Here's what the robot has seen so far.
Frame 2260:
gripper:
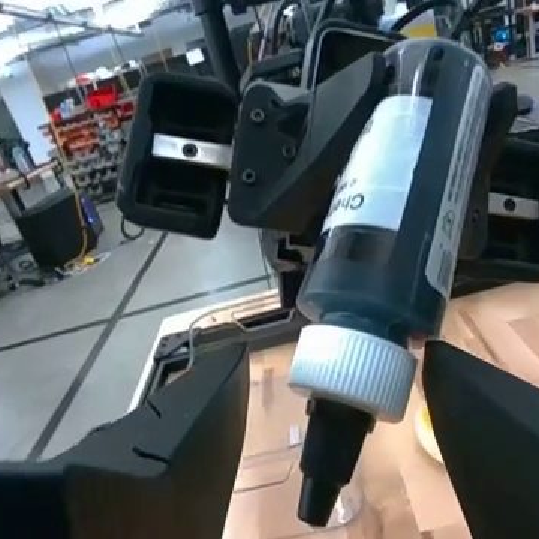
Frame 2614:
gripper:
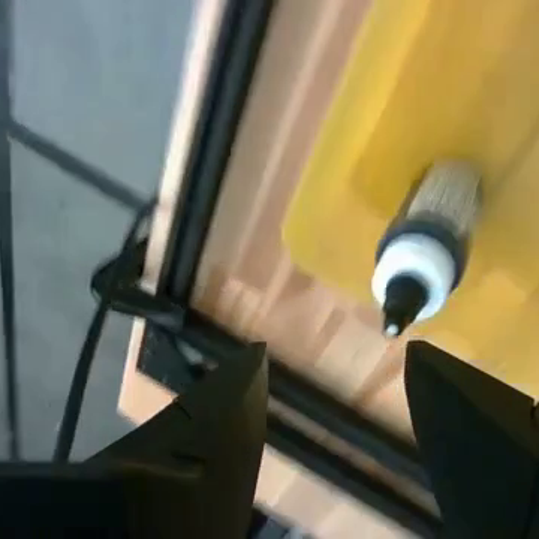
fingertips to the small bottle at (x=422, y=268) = 0.071 m.
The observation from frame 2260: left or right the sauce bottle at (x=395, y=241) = Right.
